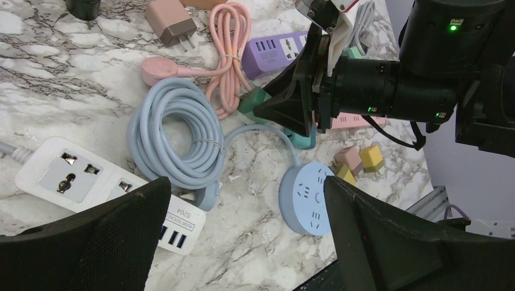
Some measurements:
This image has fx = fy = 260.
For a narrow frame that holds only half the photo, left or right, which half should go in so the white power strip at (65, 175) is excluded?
right
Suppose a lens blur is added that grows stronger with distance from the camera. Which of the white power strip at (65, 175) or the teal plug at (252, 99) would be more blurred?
the teal plug
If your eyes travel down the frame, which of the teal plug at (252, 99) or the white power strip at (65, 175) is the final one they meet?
the white power strip
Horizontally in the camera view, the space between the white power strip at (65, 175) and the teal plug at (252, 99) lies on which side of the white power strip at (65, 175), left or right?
right
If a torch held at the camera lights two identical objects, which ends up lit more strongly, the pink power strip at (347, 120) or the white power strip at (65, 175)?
the white power strip
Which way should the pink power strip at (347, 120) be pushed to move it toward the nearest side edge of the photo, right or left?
right
